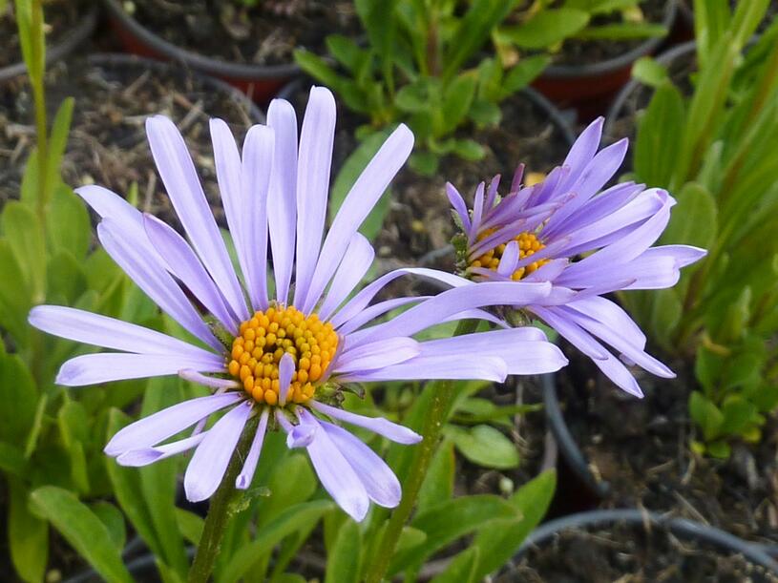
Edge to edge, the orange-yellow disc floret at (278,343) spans 0.5 inches.
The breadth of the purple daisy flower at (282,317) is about 1.9 inches.
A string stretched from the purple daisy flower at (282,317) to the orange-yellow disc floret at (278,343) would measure 0.2 inches.
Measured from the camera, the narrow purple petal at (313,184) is 5.6 inches away.
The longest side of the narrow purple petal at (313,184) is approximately 0.9 inches.
